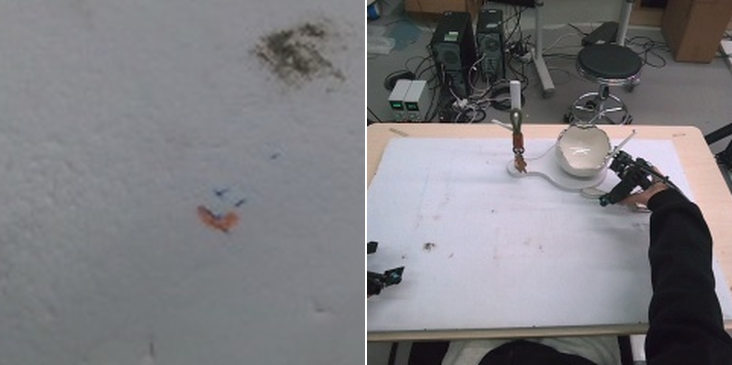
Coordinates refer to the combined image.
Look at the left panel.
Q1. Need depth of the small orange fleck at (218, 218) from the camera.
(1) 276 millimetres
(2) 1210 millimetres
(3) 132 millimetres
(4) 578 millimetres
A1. 3

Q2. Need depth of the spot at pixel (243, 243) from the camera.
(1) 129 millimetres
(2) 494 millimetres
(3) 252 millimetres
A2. 1

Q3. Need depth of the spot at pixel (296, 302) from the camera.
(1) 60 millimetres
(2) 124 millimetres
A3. 2

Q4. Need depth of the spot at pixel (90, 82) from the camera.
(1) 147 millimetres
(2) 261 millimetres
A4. 1

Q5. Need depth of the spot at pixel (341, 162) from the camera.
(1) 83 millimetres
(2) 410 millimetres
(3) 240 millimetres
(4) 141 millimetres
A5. 4

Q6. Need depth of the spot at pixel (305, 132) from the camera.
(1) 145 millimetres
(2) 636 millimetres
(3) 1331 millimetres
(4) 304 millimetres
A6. 1

